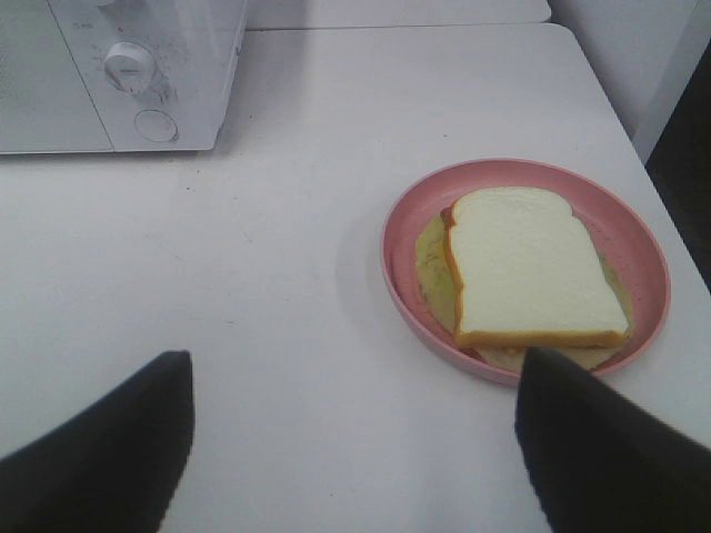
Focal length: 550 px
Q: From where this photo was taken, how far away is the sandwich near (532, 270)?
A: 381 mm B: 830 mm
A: A
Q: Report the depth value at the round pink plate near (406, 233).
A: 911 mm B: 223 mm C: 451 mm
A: C
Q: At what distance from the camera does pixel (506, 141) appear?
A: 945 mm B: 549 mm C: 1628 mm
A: B
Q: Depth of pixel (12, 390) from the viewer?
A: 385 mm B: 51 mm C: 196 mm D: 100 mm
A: A
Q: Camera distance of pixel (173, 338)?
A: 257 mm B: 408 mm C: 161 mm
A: B
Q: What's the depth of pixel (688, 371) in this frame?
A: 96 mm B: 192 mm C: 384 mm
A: C
